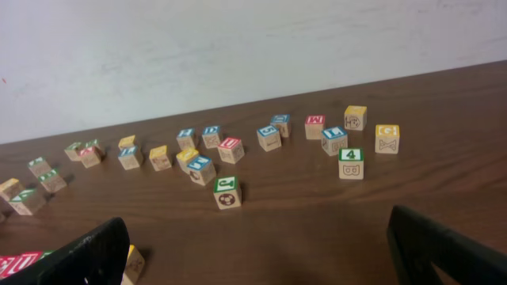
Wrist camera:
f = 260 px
left or right for the green-faced cube at [227, 190]
Pretty sure it's left.
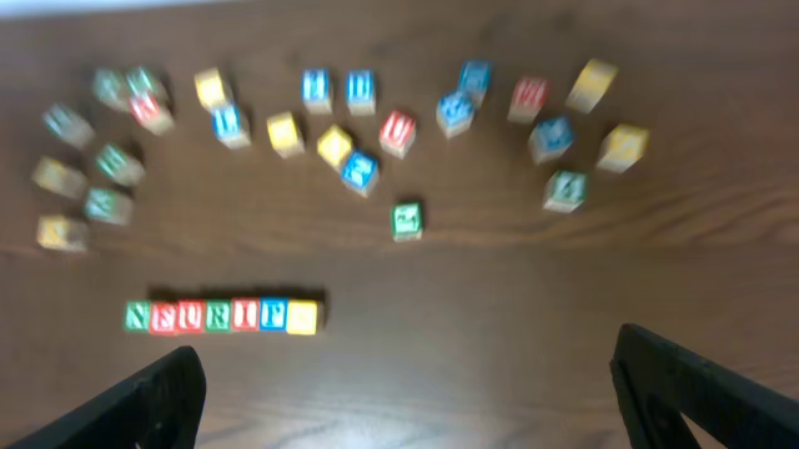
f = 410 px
left or right for the green block at [137, 307]
Pretty sure it's left.
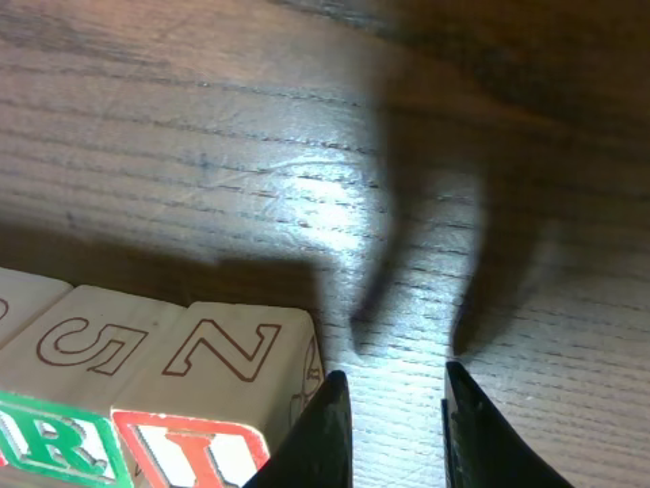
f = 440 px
left or right for the green block
Pretty sure it's left.
